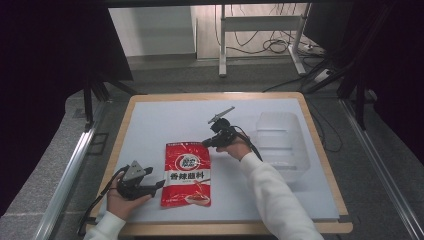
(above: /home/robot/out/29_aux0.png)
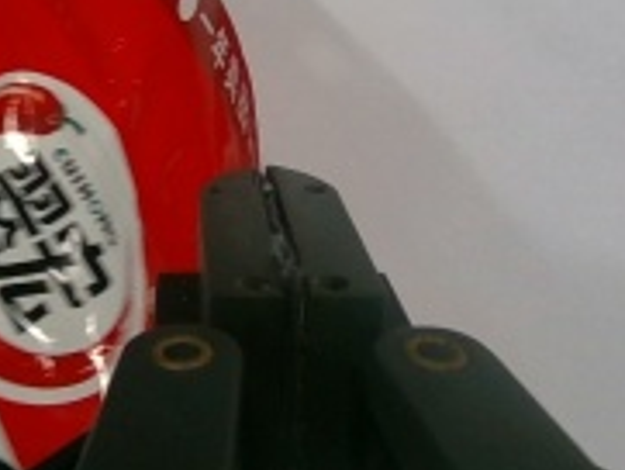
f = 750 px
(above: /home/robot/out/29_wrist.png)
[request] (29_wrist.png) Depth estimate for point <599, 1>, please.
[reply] approx. 7.0 in
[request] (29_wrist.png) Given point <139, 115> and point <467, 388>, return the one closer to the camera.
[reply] point <467, 388>
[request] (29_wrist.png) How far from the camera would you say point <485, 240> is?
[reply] approx. 6.4 in
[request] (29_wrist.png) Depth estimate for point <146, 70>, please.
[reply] approx. 6.9 in
